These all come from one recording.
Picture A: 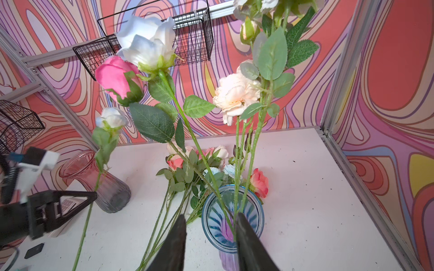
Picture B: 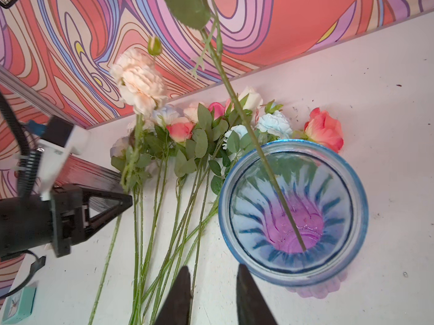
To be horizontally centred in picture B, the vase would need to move left.
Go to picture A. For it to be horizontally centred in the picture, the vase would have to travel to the right.
